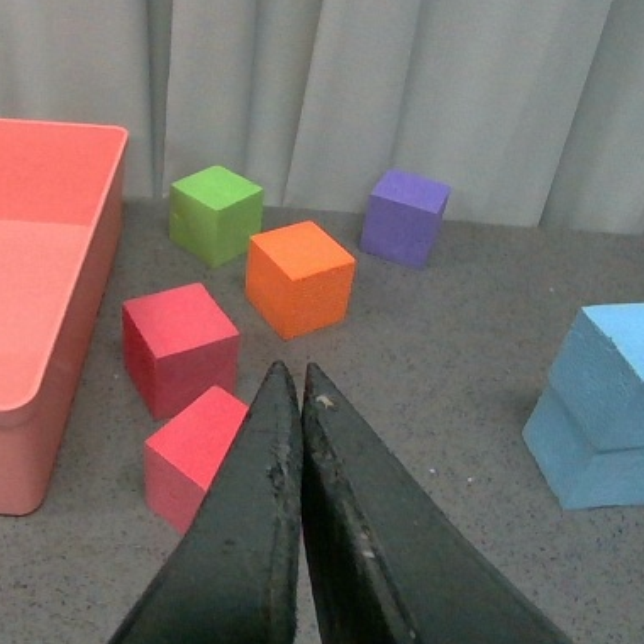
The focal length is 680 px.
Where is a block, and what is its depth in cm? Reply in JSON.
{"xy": [300, 272], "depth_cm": 50.4}
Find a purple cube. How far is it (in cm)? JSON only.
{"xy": [405, 204], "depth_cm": 60.1}
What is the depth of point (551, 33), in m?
0.583
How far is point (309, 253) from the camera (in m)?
0.523
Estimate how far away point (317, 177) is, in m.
0.691
